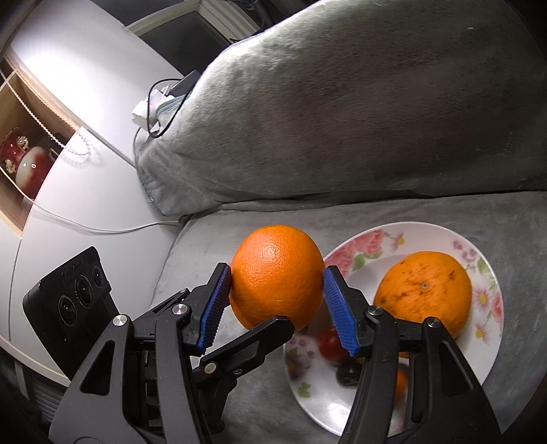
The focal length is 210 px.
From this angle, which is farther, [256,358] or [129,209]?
[129,209]

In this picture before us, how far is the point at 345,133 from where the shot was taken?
0.145 metres

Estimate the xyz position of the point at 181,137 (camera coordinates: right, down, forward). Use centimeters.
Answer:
(-11.3, -9.5, 22.4)

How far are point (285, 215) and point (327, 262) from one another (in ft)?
0.412

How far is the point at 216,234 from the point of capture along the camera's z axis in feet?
1.253

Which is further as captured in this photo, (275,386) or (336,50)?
(275,386)

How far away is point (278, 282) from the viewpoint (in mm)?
110

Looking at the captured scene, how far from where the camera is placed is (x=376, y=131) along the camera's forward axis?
0.435ft

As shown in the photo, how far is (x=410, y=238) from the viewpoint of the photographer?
14.6 cm

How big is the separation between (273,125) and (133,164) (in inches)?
16.99

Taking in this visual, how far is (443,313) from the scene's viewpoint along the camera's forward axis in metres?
0.078

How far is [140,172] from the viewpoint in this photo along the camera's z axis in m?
0.403

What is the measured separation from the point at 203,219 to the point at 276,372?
356 millimetres

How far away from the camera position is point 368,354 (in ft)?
0.189

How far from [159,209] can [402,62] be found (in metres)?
0.487

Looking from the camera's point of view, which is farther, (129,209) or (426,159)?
(129,209)

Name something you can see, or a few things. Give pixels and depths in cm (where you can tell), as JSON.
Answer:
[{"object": "big grey pillow", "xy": [359, 102], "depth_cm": 11.9}, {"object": "charger", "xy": [147, 113], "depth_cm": 26.6}, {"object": "floral plate", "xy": [386, 239], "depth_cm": 16.0}, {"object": "large orange", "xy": [277, 277], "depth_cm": 11.1}, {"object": "white desk", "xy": [85, 171]}]

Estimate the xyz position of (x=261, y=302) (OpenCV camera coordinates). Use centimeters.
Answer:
(-0.8, 4.8, 10.9)
